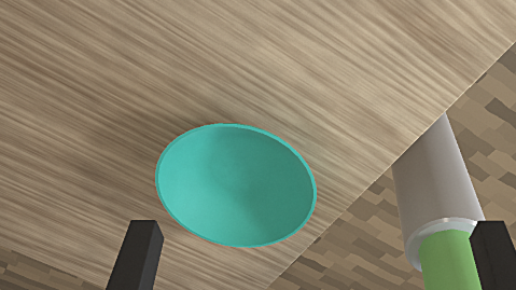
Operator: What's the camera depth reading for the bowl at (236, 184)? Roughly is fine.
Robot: 47 cm.
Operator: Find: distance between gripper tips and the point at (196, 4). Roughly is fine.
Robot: 29 cm.
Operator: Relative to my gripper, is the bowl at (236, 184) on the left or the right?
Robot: Left.
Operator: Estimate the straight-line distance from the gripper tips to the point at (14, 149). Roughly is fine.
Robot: 45 cm.
